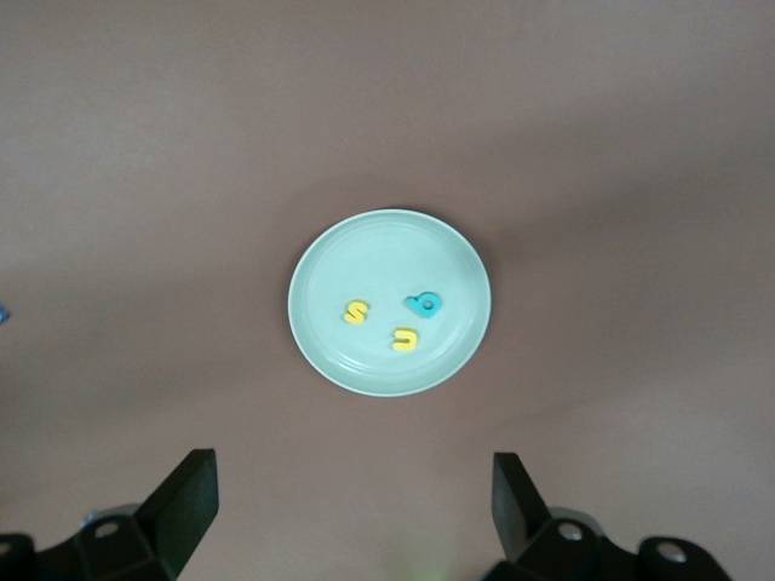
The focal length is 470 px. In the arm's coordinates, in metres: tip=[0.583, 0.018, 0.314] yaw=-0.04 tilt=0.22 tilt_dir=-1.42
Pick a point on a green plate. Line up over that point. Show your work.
Green plate: at (363, 249)
Where the gripper would land: (362, 249)
Gap right in the image ≈ 0.002 m
Gap up in the image ≈ -0.001 m
Image right, in the arm's axes = (cos(yaw), sin(yaw)) = (cos(-0.04), sin(-0.04)) = (0.999, -0.040)
Image up, in the arm's axes = (-sin(yaw), cos(yaw)) = (0.040, 0.999)
Move = gap right × image right + gap up × image up = 0.002 × (0.999, -0.040) + (-0.001) × (0.040, 0.999) = (0.002, -0.001) m
Goal = tip + move = (0.583, 0.018) + (0.002, -0.001) = (0.585, 0.017) m
Distance to move = √(0.002² + (-0.001)²) = 0.002 m
Lined up to begin with (within 0.02 m)? 0.002 < 0.02, so yes
